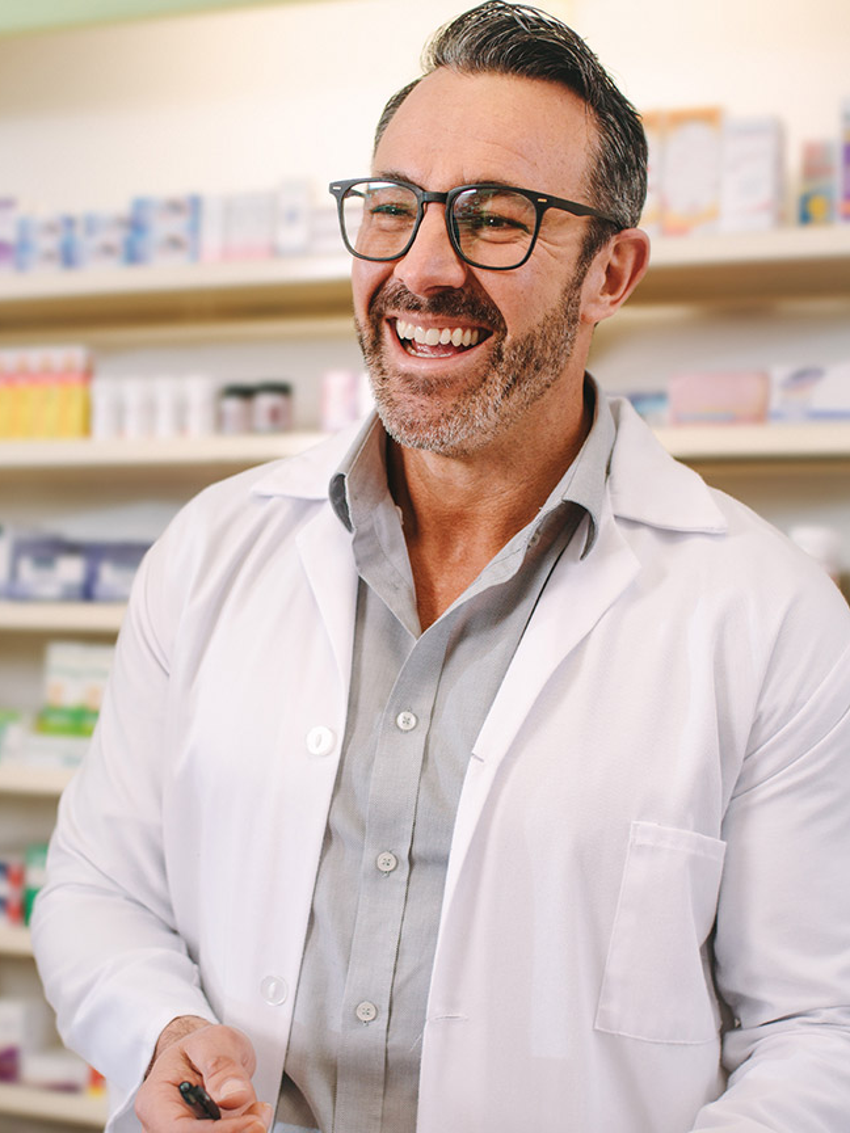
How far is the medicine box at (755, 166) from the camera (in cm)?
258.8
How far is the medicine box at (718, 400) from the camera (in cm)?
259.8
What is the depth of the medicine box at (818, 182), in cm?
261.9
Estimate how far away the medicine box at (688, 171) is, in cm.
261.5
